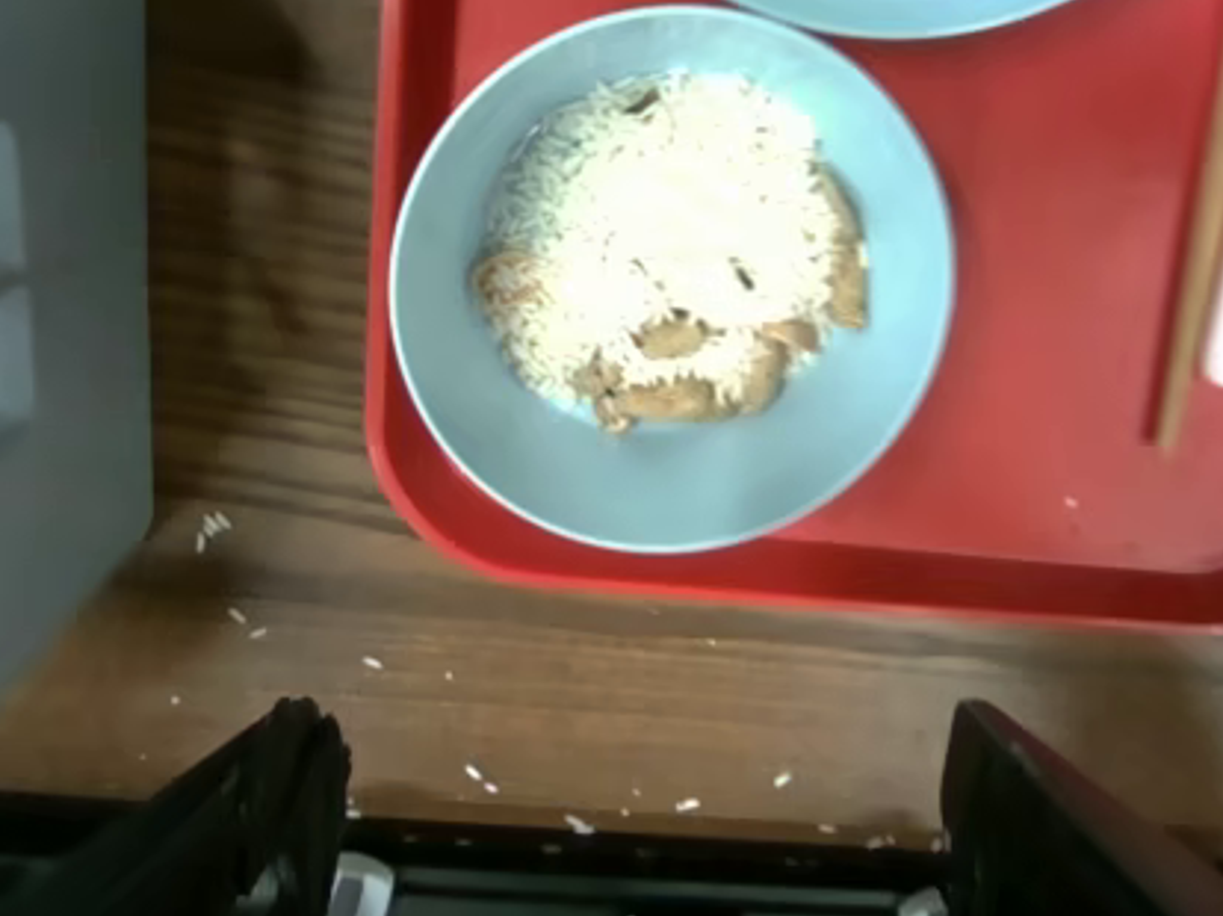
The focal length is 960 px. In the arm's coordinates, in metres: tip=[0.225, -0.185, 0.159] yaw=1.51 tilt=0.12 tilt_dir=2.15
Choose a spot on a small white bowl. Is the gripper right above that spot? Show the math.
Small white bowl: pixel (675, 279)
Where the gripper would land: (581, 312)
Offset right in the image ≈ 0.024 m
Offset up in the image ≈ 0.008 m
Image right, in the arm's axes = (cos(yaw), sin(yaw)) = (cos(1.51), sin(1.51)) = (0.061, 0.998)
Image up, in the arm's axes = (-sin(yaw), cos(yaw)) = (-0.998, 0.061)
Move = offset right * image right + offset up * image up = 0.024 * (0.061, 0.998) + 0.008 * (-0.998, 0.061) = (-0.007, 0.024) m
New position = tip + move = (0.225, -0.185) + (-0.007, 0.024) = (0.218, -0.161) m
Distance to move = sqrt((-0.007)^2 + 0.024^2) = 0.025 m
Lined up (within 0.02 m)? 0.025 >= 0.02, so no
